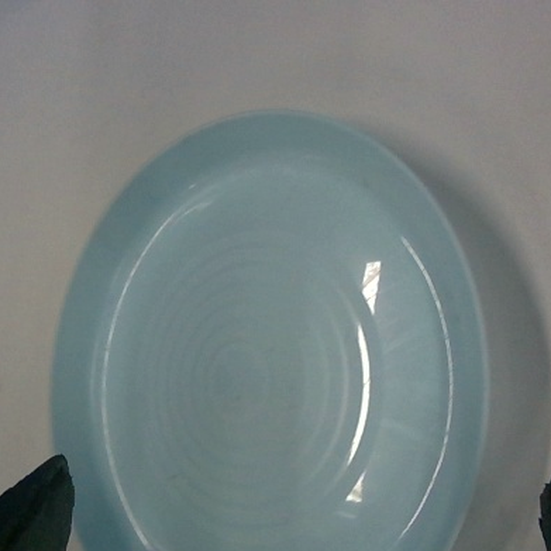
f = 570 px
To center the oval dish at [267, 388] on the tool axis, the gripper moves 6 mm left and 41 mm down.
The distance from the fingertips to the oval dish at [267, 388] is 99 mm.
